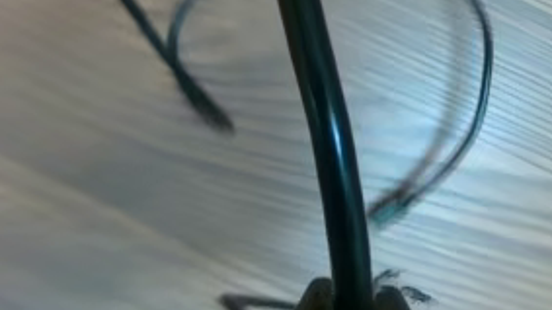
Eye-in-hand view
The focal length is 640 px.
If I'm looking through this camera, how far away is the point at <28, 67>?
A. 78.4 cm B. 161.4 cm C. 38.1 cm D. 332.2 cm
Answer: C
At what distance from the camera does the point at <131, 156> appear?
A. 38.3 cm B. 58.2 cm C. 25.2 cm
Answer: A
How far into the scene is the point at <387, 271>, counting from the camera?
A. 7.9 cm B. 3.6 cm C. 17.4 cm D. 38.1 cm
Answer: D
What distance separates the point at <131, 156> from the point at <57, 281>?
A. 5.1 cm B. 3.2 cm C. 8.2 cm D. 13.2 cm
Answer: C
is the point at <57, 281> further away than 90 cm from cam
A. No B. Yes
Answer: A
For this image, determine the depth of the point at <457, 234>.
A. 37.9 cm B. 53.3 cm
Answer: A
